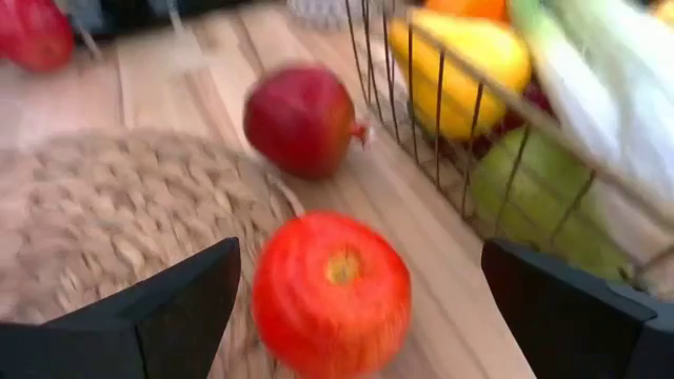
[request] Identify the green pear and give its position relative to the camera as x, y, z in m, using the axes x right, y down, z forward.
[reply] 0.104, 0.005, 0.180
[request] Give the 3D coordinates of the darker apple relative to the camera origin, in m, with the axis convention x right, y down, z forward.
[reply] -0.022, -0.046, 0.218
